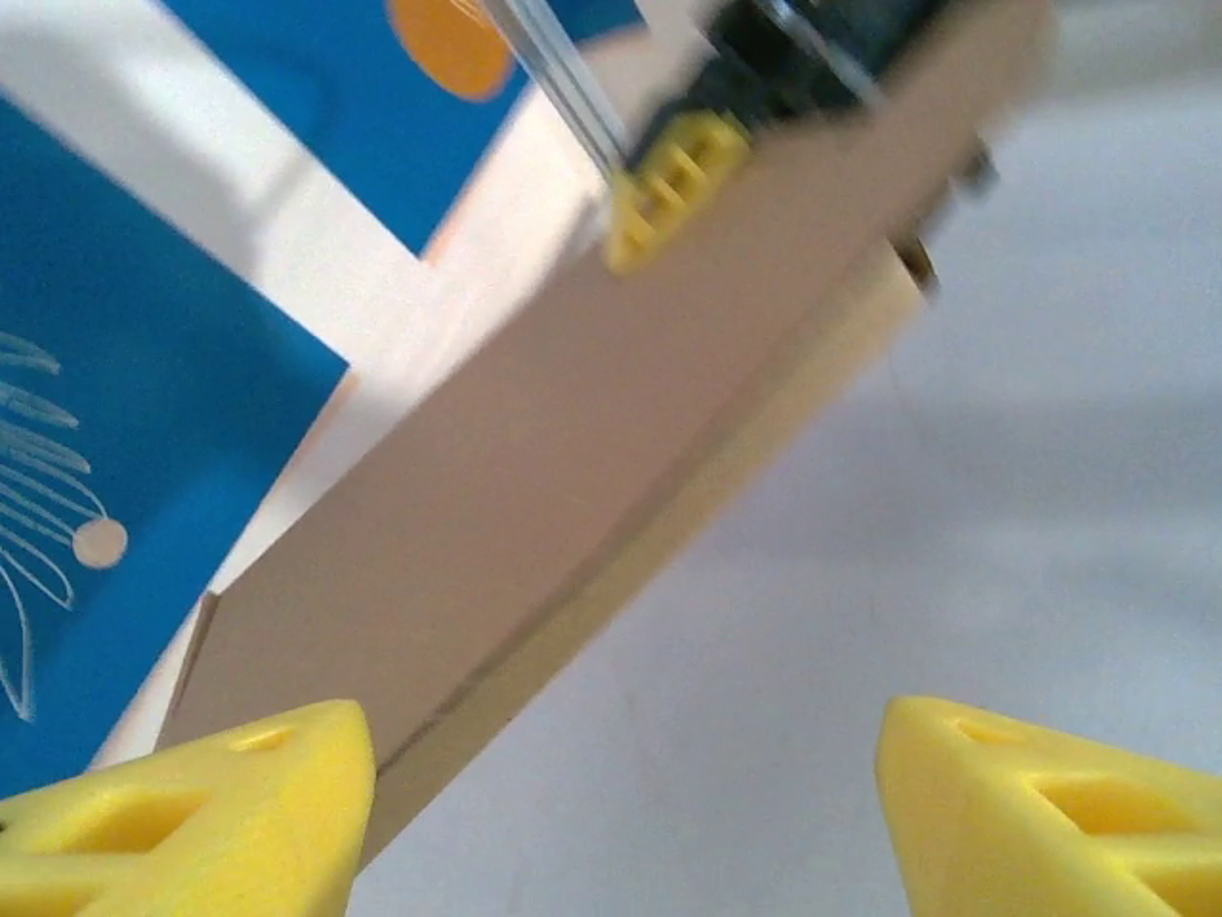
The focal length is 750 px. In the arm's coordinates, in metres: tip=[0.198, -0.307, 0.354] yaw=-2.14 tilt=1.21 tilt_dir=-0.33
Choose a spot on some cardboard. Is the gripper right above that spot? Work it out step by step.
Cardboard: pixel (485, 539)
Going straight down, the gripper lands: below the picture
Error right in the picture ≈ -0.075 m
Error up in the picture ≈ 0.084 m
Picture right, in the arm's axes = (cos(yaw), sin(yaw)) = (cos(-2.14), sin(-2.14)) = (-0.539, -0.842)
Picture up, in the arm's axes = (-sin(yaw), cos(yaw)) = (0.842, -0.539)
Move = error right × picture right + error up × picture up = -0.075 × (-0.539, -0.842) + 0.084 × (0.842, -0.539) = (0.111, 0.018) m
New position = tip + move = (0.198, -0.307) + (0.111, 0.018) = (0.309, -0.289) m
Distance to move = √(0.111² + 0.018²) = 0.112 m
Lined up (within 0.02 m)? 0.112 ≥ 0.02, so no
